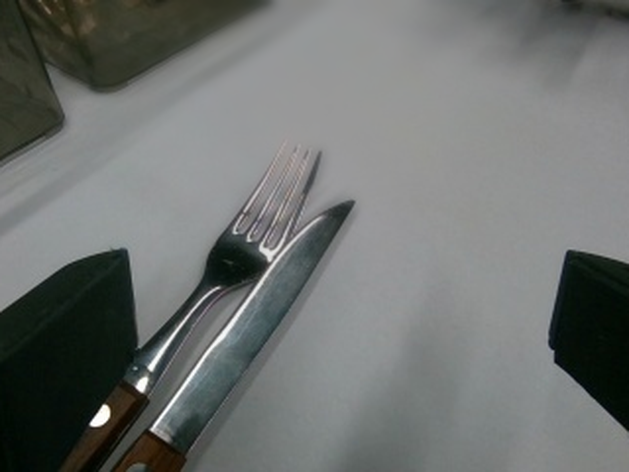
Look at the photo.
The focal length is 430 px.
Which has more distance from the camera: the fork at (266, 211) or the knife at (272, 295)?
The fork

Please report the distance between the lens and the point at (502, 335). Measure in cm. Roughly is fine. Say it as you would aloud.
Fifteen centimetres

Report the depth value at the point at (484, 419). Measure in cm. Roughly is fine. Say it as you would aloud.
Thirteen centimetres

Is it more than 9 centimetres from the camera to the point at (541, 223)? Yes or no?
Yes

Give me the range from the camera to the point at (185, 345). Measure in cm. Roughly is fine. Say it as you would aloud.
Thirteen centimetres

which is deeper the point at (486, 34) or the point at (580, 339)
The point at (486, 34)

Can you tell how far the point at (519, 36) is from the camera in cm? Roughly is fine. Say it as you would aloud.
Thirty centimetres

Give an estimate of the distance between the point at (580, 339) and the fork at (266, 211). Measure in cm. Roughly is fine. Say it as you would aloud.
Twelve centimetres

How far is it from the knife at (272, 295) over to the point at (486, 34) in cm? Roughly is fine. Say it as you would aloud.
Twenty-five centimetres

